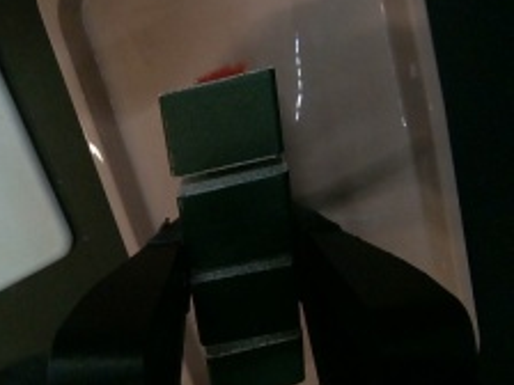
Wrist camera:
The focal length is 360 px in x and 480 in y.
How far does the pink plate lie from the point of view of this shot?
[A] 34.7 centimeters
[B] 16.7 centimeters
[B] 16.7 centimeters
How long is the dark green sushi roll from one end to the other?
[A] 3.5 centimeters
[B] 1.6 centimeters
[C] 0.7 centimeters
[A] 3.5 centimeters
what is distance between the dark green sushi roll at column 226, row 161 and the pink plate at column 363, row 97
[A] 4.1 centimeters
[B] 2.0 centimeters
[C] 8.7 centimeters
[C] 8.7 centimeters
